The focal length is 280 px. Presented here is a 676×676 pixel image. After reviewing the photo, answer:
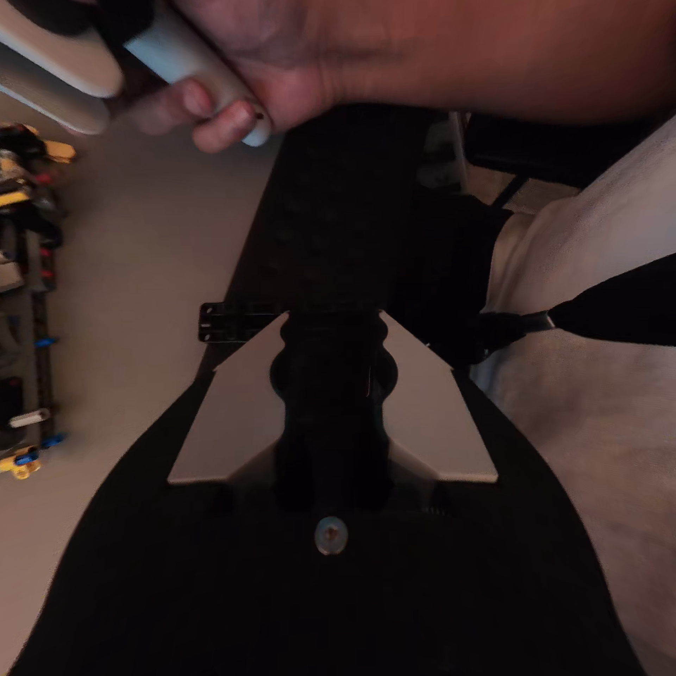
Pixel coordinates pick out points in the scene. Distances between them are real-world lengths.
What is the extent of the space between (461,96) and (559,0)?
5.9 centimetres

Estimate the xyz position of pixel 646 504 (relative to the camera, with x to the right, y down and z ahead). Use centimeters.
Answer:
(12.0, 6.5, 11.0)

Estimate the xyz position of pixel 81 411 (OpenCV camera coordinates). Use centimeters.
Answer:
(-16.7, 4.8, 18.4)

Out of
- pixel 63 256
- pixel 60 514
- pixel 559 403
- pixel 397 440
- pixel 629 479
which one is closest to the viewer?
pixel 397 440

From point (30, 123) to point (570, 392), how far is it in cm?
41.5

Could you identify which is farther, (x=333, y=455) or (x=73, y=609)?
(x=333, y=455)

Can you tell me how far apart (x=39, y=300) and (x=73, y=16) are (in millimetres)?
167

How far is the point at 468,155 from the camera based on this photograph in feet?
0.839

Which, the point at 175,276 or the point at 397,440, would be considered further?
the point at 175,276

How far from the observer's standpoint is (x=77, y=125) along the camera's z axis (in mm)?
129

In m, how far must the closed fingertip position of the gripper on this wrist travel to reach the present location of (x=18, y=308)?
0.213

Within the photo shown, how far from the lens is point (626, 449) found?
0.118m

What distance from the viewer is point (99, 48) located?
0.113m

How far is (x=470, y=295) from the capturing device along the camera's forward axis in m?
0.247

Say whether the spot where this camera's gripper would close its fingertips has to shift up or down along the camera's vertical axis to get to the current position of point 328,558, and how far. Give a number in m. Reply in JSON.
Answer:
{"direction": "down", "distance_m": 0.051}

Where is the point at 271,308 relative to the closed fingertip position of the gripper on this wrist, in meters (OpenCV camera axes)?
(-0.041, -0.004, 0.021)

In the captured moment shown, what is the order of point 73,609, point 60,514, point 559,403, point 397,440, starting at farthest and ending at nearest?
point 60,514
point 559,403
point 397,440
point 73,609

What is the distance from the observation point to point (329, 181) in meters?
0.193

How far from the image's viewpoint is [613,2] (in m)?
0.161

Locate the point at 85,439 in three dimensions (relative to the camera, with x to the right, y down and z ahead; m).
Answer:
(-0.161, 0.065, 0.181)

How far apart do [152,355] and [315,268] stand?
124 mm

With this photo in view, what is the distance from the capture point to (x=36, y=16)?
99 mm

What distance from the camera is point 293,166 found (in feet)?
0.648

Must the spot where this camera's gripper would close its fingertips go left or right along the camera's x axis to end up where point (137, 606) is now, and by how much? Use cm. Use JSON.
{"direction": "left", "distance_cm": 3.0}

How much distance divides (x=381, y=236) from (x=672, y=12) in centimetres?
20.7

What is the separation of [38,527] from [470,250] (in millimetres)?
376

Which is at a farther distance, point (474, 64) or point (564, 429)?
point (474, 64)
